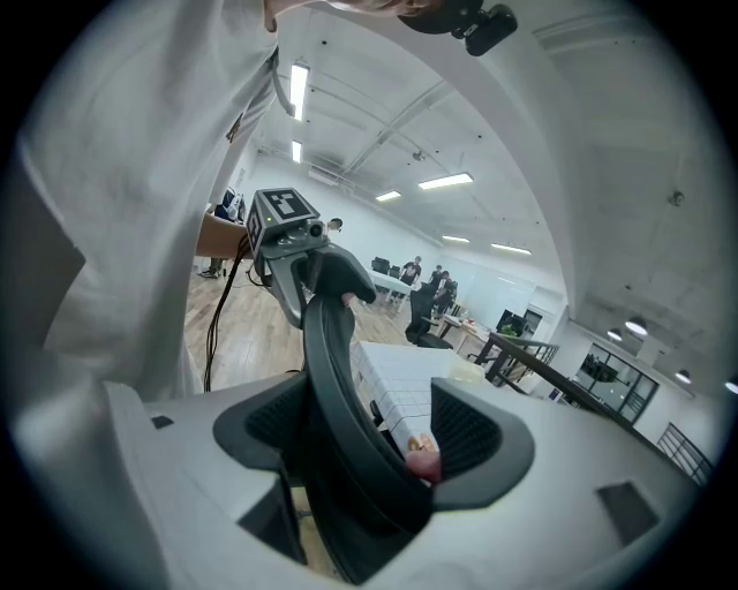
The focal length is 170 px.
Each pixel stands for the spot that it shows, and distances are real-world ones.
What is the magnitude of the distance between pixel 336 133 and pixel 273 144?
2044mm

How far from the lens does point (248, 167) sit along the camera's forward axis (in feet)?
11.668

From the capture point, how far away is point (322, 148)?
3.497m

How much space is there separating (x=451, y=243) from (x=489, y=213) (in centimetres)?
171.1

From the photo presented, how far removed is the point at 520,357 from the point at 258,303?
2.780 m

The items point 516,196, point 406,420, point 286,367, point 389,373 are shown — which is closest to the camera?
point 406,420

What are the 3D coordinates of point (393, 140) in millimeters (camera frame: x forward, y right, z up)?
(2737, 428, 2998)

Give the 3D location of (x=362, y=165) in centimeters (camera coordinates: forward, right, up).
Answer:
(417.5, -25.0, 354.7)

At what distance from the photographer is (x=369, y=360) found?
74.3 centimetres

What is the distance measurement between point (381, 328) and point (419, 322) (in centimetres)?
104.2

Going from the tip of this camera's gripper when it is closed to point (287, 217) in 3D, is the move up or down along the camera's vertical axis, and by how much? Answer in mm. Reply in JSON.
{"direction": "up", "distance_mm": 157}

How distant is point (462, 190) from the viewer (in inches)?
142.90

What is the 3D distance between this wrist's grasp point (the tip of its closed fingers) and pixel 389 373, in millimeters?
656

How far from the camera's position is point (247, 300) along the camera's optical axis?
2042 mm

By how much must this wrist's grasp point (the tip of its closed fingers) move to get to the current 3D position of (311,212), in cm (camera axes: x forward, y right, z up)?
(13.3, -8.2, 17.5)

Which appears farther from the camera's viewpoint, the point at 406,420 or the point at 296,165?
the point at 296,165

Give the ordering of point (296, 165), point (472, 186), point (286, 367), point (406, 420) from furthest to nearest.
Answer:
point (296, 165), point (472, 186), point (286, 367), point (406, 420)

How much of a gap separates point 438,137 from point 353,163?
7.435 feet

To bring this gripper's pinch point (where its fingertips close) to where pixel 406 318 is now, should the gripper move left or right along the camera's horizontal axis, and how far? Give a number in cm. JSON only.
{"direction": "right", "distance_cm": 84.6}

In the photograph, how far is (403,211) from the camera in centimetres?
548.9

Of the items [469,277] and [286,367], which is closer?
[286,367]

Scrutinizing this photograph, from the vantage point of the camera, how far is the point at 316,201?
467.5 cm

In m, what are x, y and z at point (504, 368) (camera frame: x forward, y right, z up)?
(1.878, 1.749, -0.980)

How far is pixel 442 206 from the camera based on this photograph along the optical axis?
5010 millimetres

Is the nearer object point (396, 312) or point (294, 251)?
point (294, 251)

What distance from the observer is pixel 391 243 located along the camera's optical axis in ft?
18.886

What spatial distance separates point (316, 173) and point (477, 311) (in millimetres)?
6191
